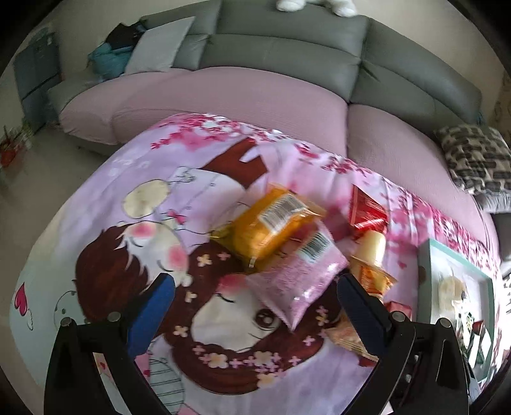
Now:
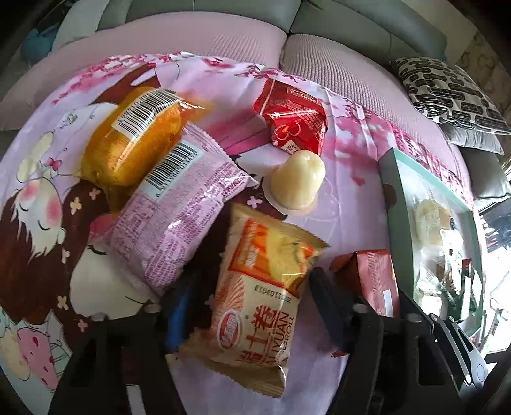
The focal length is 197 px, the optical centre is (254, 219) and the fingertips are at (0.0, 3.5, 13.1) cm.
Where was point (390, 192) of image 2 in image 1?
[422, 272]
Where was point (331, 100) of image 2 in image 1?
[389, 193]
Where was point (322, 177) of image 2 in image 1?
[380, 263]
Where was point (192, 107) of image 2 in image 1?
[312, 214]
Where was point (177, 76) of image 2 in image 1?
[280, 163]
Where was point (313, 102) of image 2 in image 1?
[381, 212]
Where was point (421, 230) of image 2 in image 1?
[441, 299]
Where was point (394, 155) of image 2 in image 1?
[429, 245]
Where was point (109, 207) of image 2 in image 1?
[243, 270]
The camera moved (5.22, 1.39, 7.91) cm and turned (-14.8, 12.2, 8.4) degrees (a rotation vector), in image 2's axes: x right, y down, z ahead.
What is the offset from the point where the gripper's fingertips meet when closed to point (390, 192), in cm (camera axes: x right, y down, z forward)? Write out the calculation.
Match in image 1: (422, 272)
Lens distortion: too large to triangulate
Estimated depth ≈ 16.3 cm
Right of the camera ≈ 13.7 cm
Down from the camera ≈ -2.8 cm
From the fingertips = (right, down, depth) - fingertips = (13.7, -2.8, 16.3) - (0.0, 3.5, 13.1) = (13.7, -6.3, 3.2) cm
Would the fingertips close on that exact spot? no
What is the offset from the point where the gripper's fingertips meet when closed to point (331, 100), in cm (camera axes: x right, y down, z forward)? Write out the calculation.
Match in image 1: (389, 193)
Lens distortion: too large to triangulate
Estimated depth ≈ 22.3 cm
Right of the camera ≈ 10.8 cm
Down from the camera ≈ -16.7 cm
From the fingertips = (right, down, depth) - fingertips = (10.8, -16.7, 22.3) - (0.0, 3.5, 13.1) = (10.8, -20.2, 9.2) cm
Would the fingertips close on that exact spot? no
